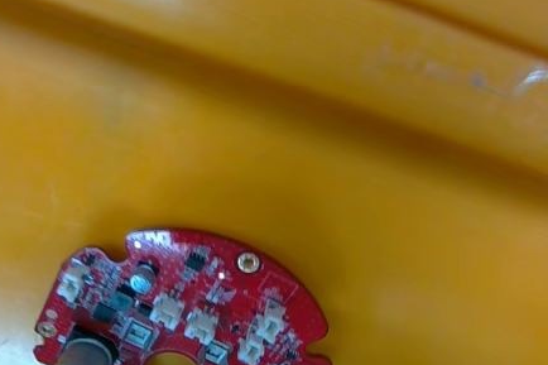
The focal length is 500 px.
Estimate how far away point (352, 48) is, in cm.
13.5
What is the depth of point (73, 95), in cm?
13.8
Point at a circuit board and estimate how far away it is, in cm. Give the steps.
Pixel: (241, 321)
Endpoints: (41, 336), (315, 341)
Size in pixels = sqrt((315 - 41)^2 + (341 - 336)^2) = 274 px
Actual size: about 8.7 cm
Depth = focal length * actual size / size in pixels = 500 * 8.7 / 274 = 15.9 cm
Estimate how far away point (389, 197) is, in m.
0.15
